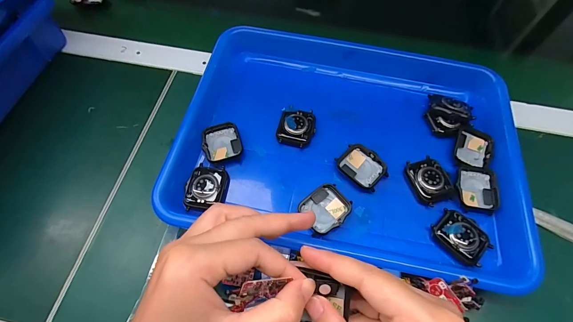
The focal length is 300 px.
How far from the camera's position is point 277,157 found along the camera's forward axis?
11.91 inches

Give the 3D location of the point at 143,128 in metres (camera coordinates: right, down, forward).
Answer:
(-0.159, -0.036, 0.332)

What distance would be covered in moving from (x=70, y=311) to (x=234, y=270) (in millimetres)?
206

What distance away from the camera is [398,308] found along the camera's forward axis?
0.148 meters

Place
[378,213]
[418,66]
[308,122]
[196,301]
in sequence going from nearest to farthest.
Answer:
[196,301]
[378,213]
[308,122]
[418,66]

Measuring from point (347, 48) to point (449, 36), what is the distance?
209.7cm

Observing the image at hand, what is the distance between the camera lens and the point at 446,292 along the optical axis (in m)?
0.228

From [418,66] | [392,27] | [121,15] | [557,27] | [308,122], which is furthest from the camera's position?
[392,27]

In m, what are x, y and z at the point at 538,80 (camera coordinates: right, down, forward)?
(1.319, -0.420, 1.561)

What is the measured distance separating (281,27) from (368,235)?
2176mm

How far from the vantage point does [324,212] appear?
275 mm

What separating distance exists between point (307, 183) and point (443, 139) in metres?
0.152

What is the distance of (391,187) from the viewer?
291 mm

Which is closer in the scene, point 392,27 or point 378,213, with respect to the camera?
point 378,213

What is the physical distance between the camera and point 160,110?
1.161 feet

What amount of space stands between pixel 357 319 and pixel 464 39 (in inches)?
91.58

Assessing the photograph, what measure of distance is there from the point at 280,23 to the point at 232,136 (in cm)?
206.2

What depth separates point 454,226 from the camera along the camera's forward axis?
26.3cm

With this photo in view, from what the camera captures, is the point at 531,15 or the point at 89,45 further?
the point at 531,15

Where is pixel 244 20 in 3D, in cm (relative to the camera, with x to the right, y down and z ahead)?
(-27.0, -90.5, 191.6)

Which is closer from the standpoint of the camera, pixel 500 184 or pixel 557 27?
pixel 500 184

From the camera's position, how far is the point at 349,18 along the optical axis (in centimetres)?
205.8

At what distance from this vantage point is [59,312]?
0.255 m
